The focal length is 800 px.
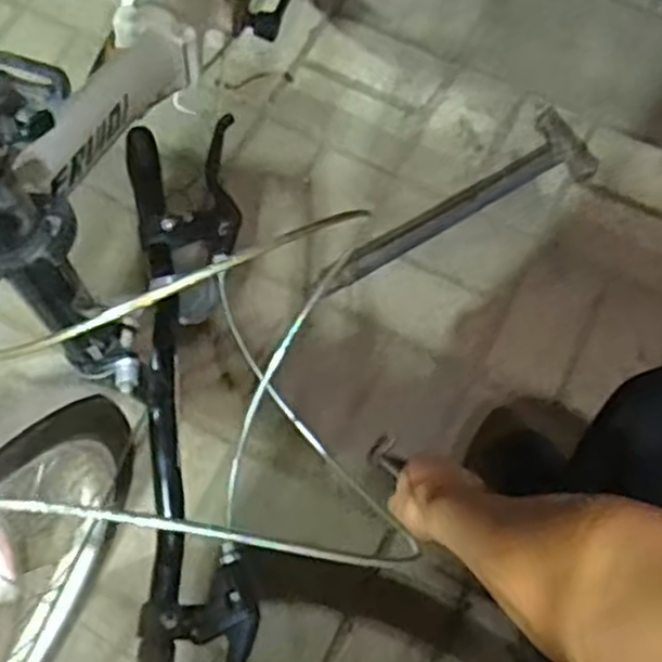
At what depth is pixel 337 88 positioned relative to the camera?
105.1 centimetres

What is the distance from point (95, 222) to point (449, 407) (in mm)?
492

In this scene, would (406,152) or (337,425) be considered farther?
(406,152)

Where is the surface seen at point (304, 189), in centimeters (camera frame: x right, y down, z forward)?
(-3.3, -18.0, 100.8)

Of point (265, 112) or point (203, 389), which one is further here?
point (265, 112)

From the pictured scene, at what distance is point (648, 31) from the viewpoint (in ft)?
3.362

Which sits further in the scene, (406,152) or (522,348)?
(406,152)

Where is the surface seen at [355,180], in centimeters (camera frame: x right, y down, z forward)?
(3.1, -18.9, 99.6)

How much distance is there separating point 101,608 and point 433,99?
73.6 cm

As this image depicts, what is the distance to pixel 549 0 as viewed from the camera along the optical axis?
1.091 m

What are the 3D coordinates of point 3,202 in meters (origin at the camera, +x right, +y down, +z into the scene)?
(-0.141, -0.056, 0.346)

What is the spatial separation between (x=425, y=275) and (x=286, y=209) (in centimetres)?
19.3

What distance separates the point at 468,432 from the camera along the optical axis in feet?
2.932

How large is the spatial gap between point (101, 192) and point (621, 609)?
819 millimetres

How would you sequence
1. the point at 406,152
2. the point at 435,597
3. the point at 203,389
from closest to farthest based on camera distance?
the point at 435,597 < the point at 203,389 < the point at 406,152

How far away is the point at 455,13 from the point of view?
1082 mm

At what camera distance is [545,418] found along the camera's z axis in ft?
2.799

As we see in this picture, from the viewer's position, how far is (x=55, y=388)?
53.3cm

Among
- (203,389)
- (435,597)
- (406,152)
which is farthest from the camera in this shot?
(406,152)

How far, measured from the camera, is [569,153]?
98.1 cm

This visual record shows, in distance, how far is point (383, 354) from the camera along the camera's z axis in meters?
0.941

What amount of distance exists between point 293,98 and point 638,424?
0.725 metres

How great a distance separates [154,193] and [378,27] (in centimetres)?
56.2
